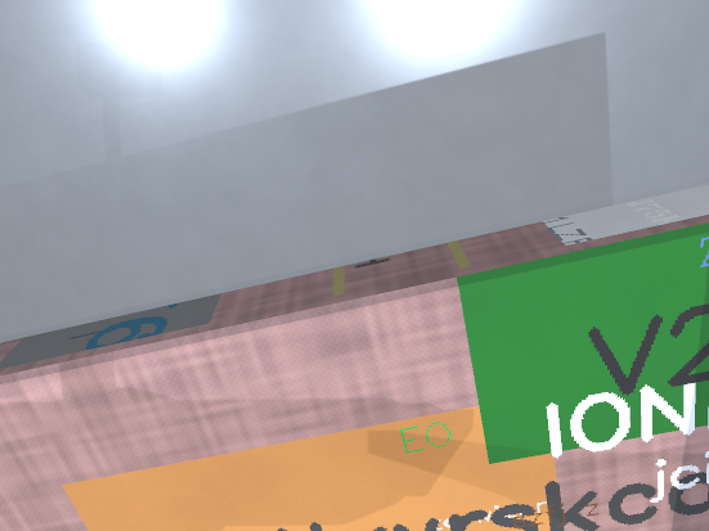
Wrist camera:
- depth to pixel 221,512: 0.198 meters.
- pixel 314,127 depth from viewpoint: 0.833 meters.
- pixel 309,400 range from camera: 0.180 meters.
